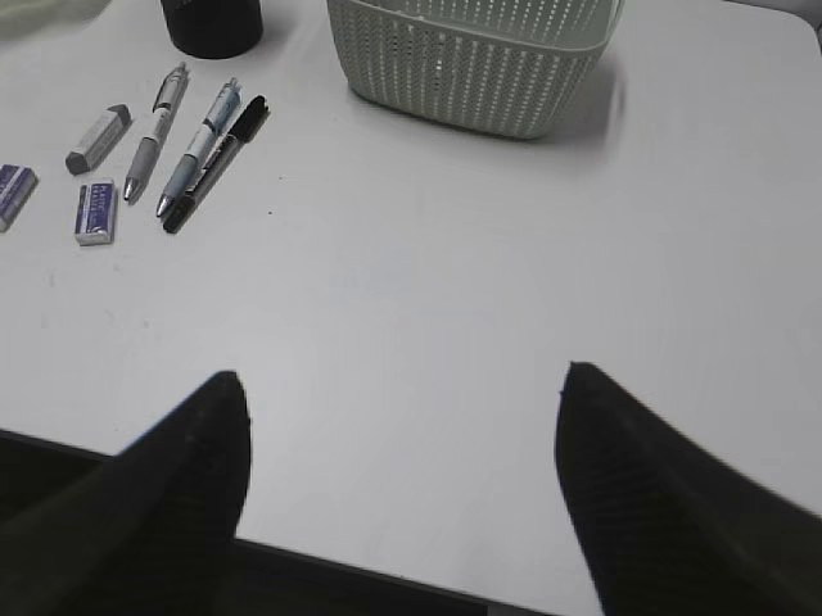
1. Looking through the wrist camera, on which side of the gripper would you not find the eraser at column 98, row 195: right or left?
Right
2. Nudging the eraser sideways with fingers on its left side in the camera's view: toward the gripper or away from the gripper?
Toward the gripper
